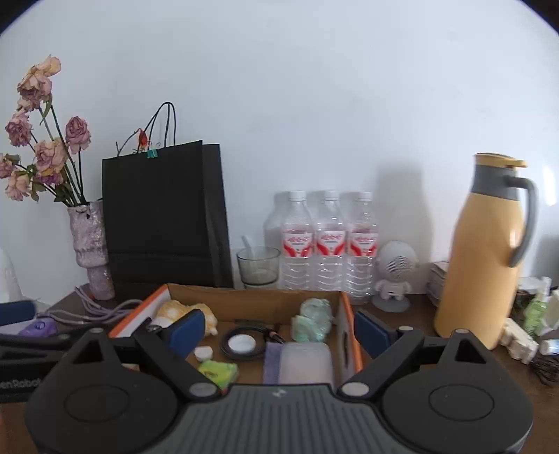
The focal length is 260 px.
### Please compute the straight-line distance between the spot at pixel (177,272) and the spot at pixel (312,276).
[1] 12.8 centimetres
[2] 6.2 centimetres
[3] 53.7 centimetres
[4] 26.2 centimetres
4

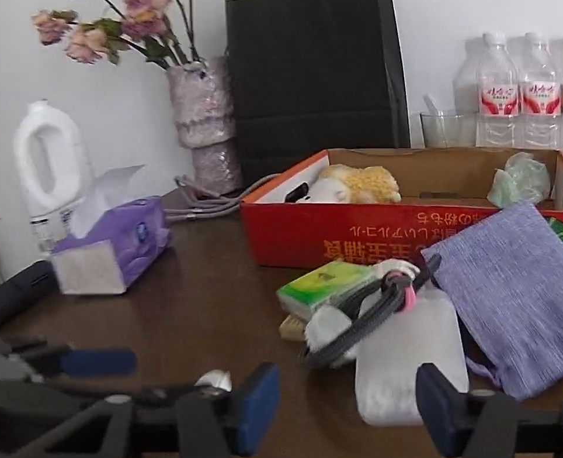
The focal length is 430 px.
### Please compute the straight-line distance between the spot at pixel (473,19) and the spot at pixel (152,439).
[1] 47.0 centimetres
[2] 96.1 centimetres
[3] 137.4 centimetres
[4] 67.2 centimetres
4

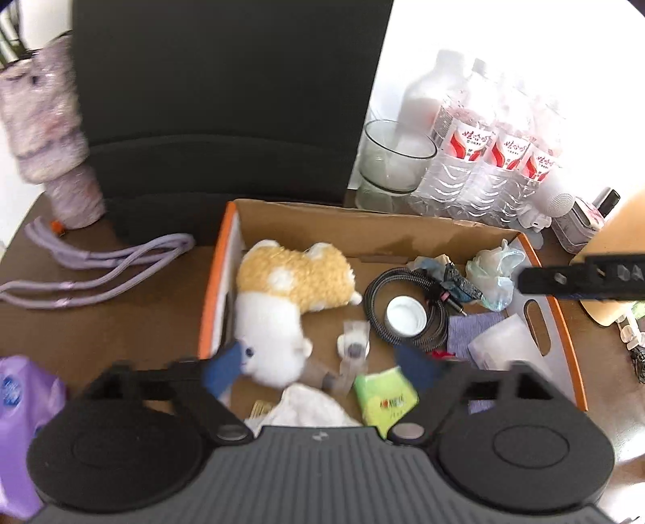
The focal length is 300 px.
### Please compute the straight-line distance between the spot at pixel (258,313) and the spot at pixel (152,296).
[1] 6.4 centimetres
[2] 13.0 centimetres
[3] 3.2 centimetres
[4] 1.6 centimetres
2

